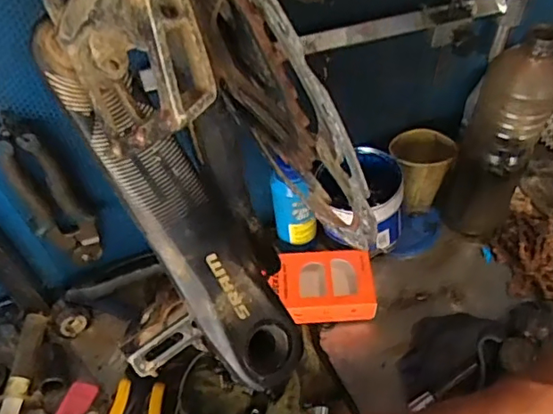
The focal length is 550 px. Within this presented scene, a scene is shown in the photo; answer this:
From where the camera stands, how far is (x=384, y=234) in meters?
0.64

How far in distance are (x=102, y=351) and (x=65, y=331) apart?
45mm

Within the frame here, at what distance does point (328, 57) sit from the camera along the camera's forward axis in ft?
1.81

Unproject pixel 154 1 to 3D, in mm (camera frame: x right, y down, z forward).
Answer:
(-33, -57, 170)

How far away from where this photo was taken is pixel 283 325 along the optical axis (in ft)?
1.03

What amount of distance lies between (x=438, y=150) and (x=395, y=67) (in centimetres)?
12.0

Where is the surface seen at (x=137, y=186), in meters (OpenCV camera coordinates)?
(-0.063, -0.008, 0.268)

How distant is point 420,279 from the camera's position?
64.7cm

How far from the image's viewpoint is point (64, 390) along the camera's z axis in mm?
589

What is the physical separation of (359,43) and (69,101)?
0.35 metres

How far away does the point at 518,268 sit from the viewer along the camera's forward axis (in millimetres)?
641

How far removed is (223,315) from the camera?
294 millimetres

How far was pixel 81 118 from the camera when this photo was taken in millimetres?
259

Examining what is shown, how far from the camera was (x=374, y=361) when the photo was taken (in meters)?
0.59

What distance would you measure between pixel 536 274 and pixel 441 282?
0.379 feet

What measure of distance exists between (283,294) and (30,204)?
260mm

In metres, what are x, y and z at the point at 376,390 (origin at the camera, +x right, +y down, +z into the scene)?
(0.109, 0.198, 0.560)

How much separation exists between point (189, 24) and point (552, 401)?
1.039ft
